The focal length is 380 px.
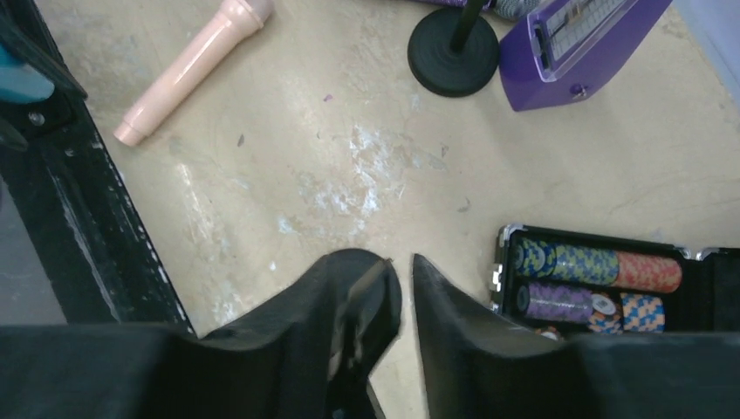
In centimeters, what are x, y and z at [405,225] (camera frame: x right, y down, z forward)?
(3.2, 1.2, 43.6)

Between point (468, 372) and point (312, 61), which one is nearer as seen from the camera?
point (468, 372)

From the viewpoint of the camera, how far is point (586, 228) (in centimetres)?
44.3

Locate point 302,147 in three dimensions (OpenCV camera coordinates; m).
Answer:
(-0.087, -0.077, 0.440)

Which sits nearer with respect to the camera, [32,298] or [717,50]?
[32,298]

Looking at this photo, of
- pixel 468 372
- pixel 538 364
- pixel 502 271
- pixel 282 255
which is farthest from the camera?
pixel 282 255

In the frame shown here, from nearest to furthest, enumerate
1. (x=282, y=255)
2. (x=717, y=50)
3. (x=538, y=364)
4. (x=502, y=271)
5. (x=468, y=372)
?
(x=538, y=364) < (x=468, y=372) < (x=502, y=271) < (x=282, y=255) < (x=717, y=50)

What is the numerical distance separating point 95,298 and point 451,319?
464 millimetres

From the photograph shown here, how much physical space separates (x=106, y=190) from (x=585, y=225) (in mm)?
554

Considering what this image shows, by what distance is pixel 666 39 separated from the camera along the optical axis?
47.1cm

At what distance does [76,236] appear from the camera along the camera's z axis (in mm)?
414

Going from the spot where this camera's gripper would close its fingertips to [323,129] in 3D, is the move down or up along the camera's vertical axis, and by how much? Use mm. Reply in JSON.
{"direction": "up", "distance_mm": 126}

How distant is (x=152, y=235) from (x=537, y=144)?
18.09 inches

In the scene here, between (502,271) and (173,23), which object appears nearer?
(502,271)

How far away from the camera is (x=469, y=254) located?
17.11 inches

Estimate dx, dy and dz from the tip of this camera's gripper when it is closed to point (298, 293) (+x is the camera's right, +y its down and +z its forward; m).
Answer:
(-0.019, -0.006, -0.050)

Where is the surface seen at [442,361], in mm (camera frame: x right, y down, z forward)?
(16, 35, 89)

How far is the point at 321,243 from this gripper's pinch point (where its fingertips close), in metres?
0.289

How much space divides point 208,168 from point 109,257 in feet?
0.475

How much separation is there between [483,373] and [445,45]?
17.54 inches

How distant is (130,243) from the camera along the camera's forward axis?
42.0cm

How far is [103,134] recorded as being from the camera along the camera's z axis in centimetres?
43.4

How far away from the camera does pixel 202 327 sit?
417 millimetres

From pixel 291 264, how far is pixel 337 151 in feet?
0.459

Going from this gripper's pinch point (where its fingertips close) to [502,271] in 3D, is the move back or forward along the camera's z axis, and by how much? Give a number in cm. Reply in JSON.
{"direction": "forward", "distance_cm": 24.9}

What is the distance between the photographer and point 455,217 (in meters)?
0.438

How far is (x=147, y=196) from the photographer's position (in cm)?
42.9
